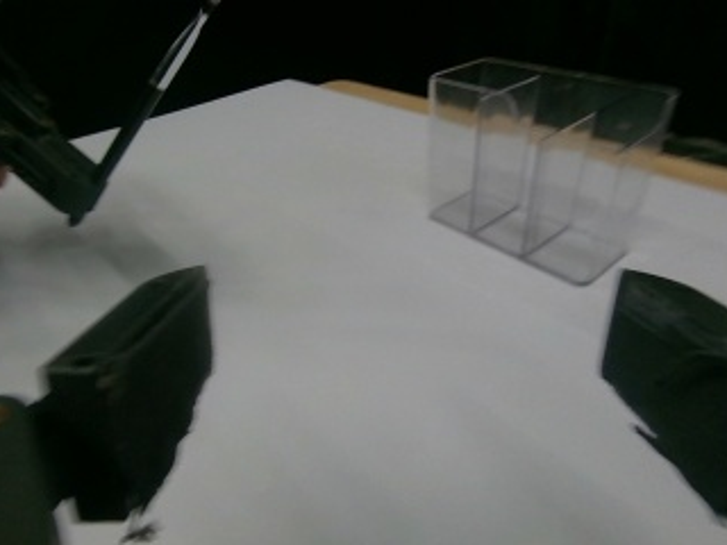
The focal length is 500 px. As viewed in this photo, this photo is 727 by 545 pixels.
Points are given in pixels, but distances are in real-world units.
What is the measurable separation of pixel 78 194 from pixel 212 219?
13.6cm

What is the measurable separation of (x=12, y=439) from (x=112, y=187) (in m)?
0.44

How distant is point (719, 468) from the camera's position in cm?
6.8

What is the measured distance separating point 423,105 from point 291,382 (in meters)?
0.50

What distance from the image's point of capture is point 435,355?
25.4 centimetres

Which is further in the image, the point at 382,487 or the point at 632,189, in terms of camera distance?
the point at 632,189

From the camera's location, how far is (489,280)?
30.4 centimetres

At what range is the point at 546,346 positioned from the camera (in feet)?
0.84

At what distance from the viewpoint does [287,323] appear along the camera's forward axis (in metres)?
0.28

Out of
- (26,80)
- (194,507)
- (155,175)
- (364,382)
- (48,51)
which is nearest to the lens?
(194,507)

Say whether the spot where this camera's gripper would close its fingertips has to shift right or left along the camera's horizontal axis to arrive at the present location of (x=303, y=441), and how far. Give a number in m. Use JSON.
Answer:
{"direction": "left", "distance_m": 0.034}

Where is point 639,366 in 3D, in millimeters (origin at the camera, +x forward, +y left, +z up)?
(83, -46, -16)

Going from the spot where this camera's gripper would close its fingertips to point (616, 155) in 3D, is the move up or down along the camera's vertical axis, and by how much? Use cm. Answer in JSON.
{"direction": "up", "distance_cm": 6.5}

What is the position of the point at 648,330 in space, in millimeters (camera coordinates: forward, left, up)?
(81, -46, -9)

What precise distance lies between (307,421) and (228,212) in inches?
8.57

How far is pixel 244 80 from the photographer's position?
4.309 ft

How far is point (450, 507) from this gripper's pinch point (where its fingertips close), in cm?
11.7

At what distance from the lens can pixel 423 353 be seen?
0.26 metres

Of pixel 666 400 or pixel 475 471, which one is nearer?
pixel 666 400

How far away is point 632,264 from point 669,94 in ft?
0.33

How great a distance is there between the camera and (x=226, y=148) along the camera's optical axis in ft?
1.64

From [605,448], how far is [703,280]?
0.481ft

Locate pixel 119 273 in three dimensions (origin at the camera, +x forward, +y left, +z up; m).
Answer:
(0.328, 0.163, -0.001)

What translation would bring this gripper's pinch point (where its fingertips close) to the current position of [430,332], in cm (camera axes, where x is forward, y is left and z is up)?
(15.5, -2.9, -2.6)

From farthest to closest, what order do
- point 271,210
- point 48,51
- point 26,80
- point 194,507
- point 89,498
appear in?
point 48,51, point 271,210, point 26,80, point 194,507, point 89,498

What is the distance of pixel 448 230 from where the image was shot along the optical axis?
35.2 centimetres

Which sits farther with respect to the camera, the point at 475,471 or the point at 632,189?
the point at 632,189
